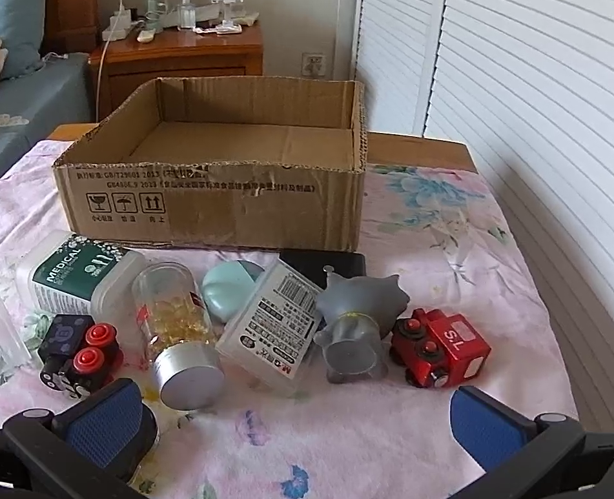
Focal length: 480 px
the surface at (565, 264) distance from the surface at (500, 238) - 160 millimeters.
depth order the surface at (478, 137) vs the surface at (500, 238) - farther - The surface at (478, 137).
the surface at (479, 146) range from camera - 712 millimeters.
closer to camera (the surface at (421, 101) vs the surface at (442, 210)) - The surface at (442, 210).
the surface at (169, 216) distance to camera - 373 millimeters.
